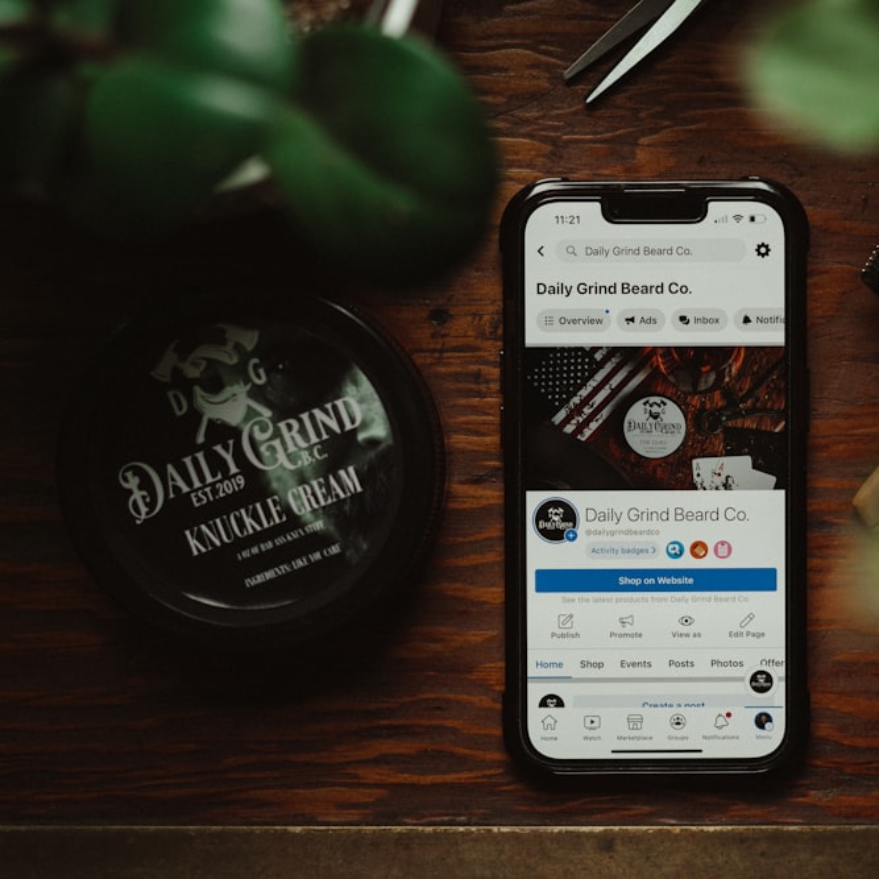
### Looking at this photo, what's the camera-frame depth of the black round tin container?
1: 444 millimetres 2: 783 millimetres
1

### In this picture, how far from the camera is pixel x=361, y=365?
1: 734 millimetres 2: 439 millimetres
2

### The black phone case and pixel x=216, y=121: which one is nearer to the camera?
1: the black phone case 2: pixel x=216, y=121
2

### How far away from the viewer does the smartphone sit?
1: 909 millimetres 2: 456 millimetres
2

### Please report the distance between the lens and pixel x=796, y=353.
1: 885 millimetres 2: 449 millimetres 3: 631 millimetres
2

